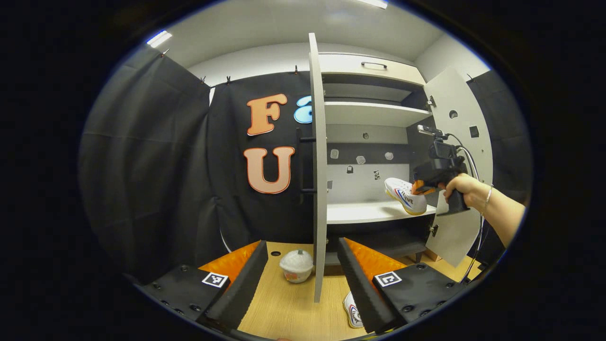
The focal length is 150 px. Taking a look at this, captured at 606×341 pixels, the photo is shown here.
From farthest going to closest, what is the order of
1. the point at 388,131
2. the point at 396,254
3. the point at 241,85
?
the point at 241,85
the point at 388,131
the point at 396,254

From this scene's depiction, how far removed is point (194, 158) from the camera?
766 mm

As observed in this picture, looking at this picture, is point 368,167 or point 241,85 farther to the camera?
point 241,85

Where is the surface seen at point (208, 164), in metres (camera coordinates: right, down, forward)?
(-0.657, -0.064, 0.905)

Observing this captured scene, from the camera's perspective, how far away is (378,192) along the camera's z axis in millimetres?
673

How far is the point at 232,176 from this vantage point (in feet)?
3.016

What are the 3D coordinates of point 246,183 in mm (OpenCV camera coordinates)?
(-342, 79, 882)

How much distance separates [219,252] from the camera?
77.9 centimetres

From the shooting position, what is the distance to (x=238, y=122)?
2.940ft

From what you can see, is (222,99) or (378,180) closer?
(378,180)

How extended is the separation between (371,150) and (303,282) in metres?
0.740

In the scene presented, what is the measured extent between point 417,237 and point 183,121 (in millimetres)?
1482

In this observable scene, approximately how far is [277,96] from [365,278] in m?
1.054

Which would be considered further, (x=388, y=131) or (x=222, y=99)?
(x=222, y=99)

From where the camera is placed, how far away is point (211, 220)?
2.664 feet

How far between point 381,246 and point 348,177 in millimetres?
397

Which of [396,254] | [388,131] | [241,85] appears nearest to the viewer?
[396,254]

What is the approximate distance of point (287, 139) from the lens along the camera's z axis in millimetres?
858

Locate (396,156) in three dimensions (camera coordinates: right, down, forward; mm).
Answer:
(471, -92, 654)

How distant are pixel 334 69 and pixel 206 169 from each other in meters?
0.984

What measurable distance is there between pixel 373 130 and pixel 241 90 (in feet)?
3.148

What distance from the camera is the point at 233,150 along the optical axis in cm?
90.8

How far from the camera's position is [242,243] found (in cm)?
89.6
